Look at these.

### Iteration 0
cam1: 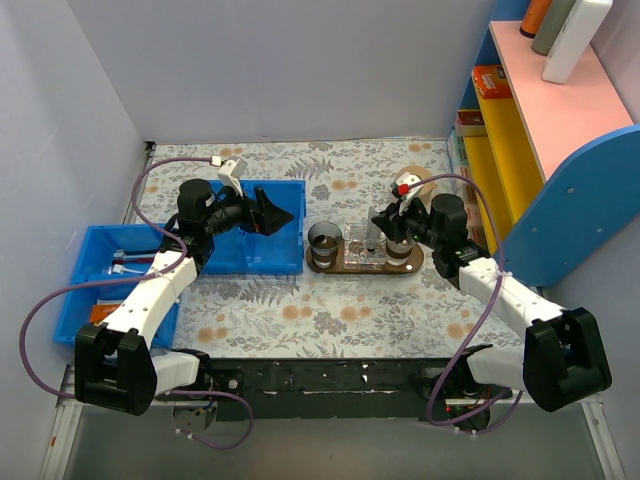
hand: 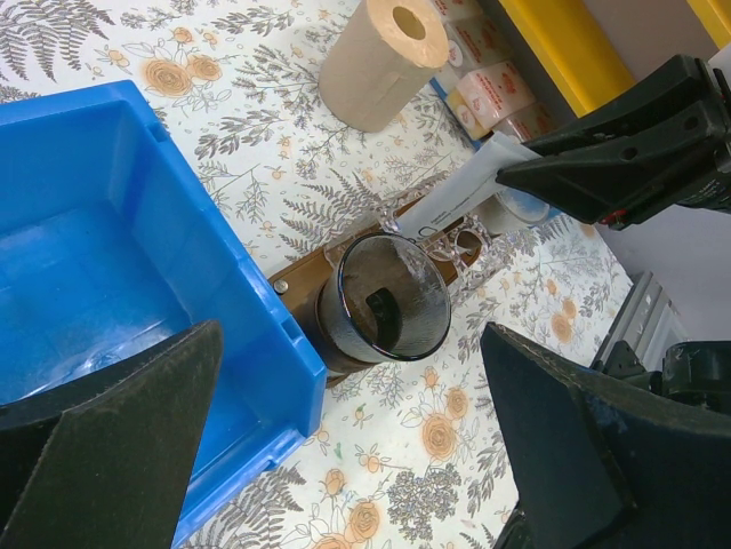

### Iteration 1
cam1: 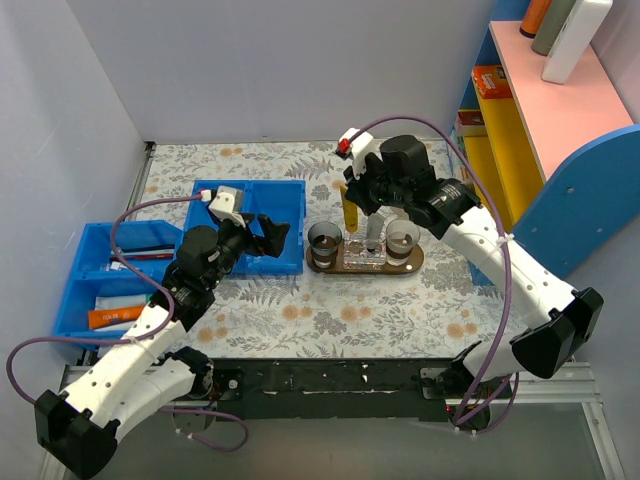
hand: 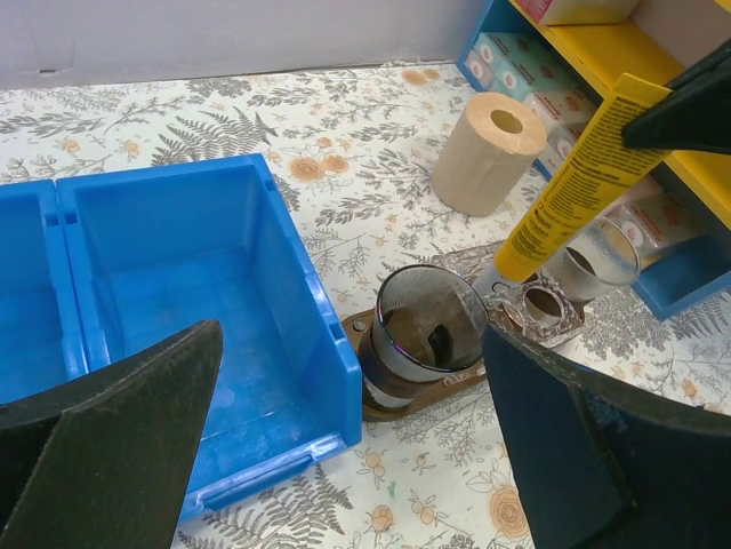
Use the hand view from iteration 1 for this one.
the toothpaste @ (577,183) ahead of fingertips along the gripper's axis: 4.1 inches.
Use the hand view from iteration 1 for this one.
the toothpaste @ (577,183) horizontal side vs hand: Right.
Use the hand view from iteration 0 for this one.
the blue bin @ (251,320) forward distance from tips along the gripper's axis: 2.8 inches.
